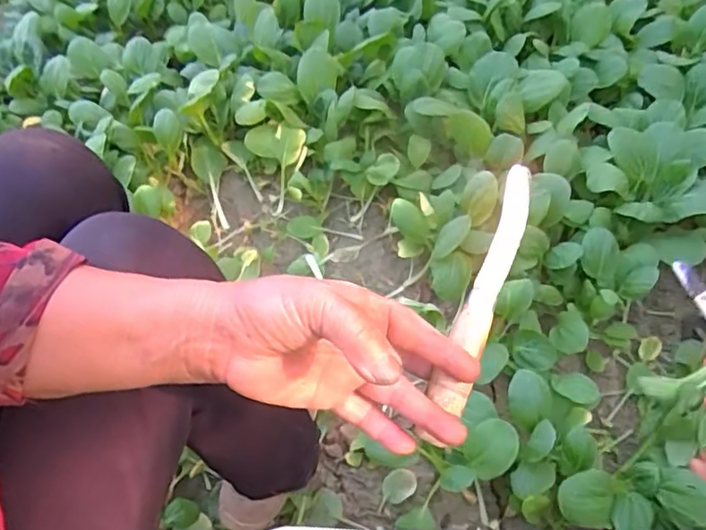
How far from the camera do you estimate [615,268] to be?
83.7 centimetres

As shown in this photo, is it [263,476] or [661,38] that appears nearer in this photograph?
[263,476]

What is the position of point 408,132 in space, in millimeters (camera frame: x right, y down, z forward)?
(93, -221, 988)

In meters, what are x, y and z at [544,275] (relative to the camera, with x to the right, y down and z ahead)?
(0.279, 0.015, 0.869)

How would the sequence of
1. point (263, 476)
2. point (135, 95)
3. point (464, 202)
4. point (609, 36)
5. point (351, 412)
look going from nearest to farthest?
point (351, 412) < point (263, 476) < point (464, 202) < point (135, 95) < point (609, 36)

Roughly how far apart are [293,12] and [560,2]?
1.639 ft

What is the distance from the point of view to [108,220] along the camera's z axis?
16.15 inches

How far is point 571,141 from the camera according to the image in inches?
36.08

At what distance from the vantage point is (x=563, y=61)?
1.04 metres

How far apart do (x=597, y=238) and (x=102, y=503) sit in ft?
2.37

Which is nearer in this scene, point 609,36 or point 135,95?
point 135,95

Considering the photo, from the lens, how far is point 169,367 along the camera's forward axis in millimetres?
326

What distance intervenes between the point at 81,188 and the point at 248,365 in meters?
0.24

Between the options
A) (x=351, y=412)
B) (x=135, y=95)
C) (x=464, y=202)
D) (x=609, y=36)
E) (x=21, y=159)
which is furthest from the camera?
(x=609, y=36)

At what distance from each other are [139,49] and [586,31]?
82.4 cm

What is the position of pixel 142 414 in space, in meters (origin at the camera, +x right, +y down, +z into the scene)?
(-0.139, 0.099, 0.394)

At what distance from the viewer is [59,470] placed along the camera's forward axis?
1.197 ft

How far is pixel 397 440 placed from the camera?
0.35 m

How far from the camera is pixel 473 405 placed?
72.0cm

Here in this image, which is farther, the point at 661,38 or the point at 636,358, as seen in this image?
the point at 661,38

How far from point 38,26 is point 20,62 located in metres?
0.08

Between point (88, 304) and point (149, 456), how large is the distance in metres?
0.13

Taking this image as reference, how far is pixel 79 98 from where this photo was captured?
986mm
